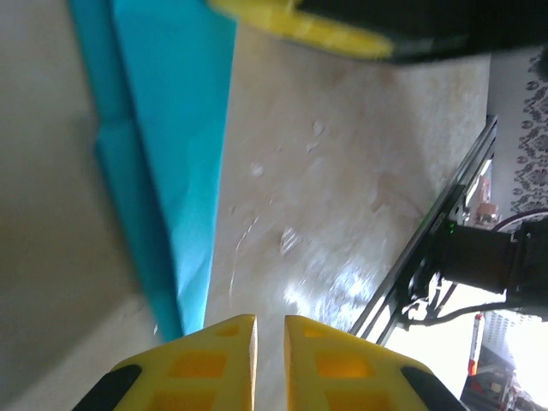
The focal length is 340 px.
How much farther from the camera is the surface at (466, 369) than the surface at (480, 149), in centimetres? Roughly is fine. Just the number.
=> 25
Depth to the surface at (119, 51), please. Use centimetres. Roughly is fine. Just the number.
=> 9
closest to cam between the surface at (23, 87) and the surface at (383, 337)?
=> surface at (23, 87)
please estimate depth for the surface at (345, 259)
Use centimetres. Roughly is fine. Just the number.
=> 21
Would the surface at (301, 328) be more than 10 centimeters from the camera in this shot? Answer yes or no.
=> no
